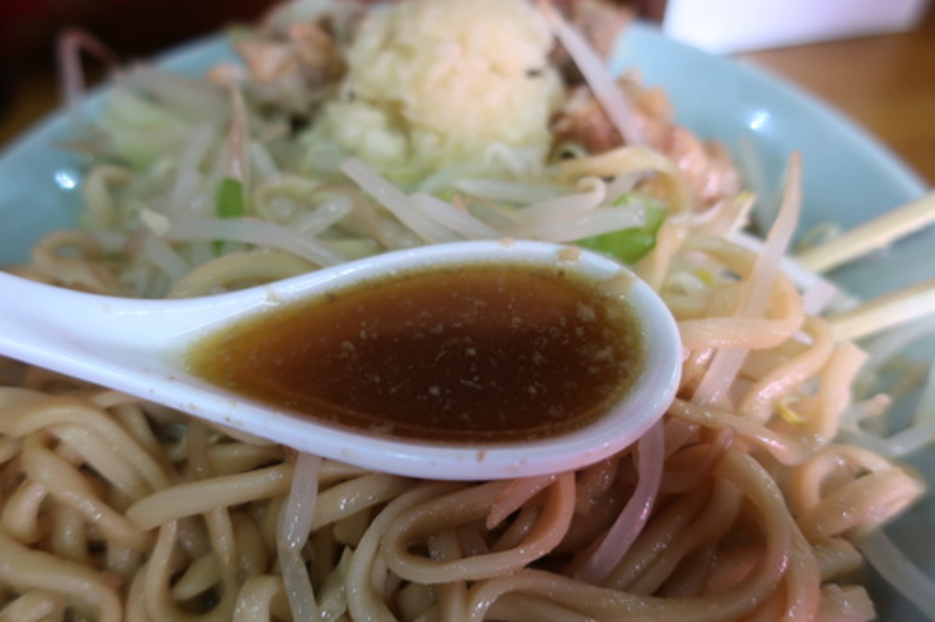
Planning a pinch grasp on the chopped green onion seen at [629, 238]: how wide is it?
0.4 inches
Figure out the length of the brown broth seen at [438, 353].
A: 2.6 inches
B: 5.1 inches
A
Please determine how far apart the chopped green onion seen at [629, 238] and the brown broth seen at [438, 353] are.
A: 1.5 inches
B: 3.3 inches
A
